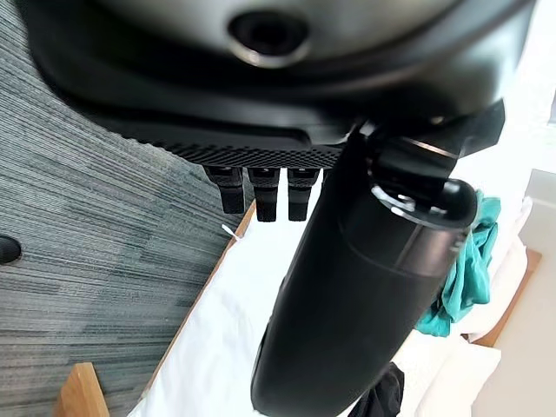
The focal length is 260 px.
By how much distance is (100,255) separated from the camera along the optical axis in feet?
2.46

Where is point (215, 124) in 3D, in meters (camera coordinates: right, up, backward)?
(-0.018, 0.022, -0.062)

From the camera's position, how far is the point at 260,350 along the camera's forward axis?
9.5cm

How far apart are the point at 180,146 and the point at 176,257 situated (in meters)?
0.93

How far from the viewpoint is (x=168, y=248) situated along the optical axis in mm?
874

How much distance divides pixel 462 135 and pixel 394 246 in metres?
0.03

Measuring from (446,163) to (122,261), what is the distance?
3.027 feet

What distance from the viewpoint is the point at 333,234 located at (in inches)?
2.82

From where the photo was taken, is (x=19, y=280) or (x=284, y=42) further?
(x=19, y=280)

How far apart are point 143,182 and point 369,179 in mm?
810

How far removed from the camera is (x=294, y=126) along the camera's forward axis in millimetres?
63

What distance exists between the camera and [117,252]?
0.78 meters

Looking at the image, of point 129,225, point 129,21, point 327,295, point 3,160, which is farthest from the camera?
point 129,225

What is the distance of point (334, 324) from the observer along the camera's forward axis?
77 mm

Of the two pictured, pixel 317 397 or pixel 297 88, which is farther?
pixel 317 397

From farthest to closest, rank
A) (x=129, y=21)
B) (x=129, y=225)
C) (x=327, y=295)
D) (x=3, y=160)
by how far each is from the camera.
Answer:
(x=129, y=225) > (x=3, y=160) > (x=327, y=295) > (x=129, y=21)

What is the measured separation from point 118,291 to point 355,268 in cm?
95.9

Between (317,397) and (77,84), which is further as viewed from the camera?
(317,397)

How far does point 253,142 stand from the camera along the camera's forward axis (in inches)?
2.76

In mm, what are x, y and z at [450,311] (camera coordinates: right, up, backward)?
(270, -157, -447)

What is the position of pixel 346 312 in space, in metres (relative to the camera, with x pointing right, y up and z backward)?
(0.016, -0.027, -0.075)

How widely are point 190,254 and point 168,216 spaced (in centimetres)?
17.9

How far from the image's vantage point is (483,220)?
44.4 cm
